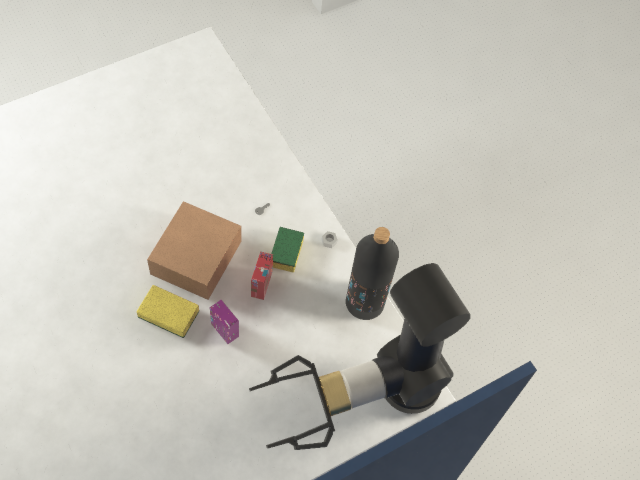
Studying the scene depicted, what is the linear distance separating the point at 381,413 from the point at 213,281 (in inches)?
18.10

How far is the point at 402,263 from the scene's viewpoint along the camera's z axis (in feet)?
9.56

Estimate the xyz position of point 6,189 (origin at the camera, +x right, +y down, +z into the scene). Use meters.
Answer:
(-0.726, -0.117, 2.168)

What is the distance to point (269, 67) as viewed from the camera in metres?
3.26

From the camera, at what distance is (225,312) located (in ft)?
6.42

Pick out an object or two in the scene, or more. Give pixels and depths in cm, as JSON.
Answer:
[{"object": "sponge", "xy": [287, 249], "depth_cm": 210.0}]

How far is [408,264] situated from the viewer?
9.558ft

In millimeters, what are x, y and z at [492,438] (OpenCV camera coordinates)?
(490, 564, 2658)

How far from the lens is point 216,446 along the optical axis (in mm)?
1907

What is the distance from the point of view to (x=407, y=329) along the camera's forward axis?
1.62 m

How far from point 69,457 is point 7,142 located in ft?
2.61

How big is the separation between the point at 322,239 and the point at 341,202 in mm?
872

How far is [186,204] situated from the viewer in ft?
6.88

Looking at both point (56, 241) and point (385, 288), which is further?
point (56, 241)

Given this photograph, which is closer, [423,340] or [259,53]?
[423,340]

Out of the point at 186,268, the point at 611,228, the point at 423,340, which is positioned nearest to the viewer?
the point at 423,340

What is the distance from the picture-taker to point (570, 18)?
11.352 feet

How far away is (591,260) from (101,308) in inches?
64.02
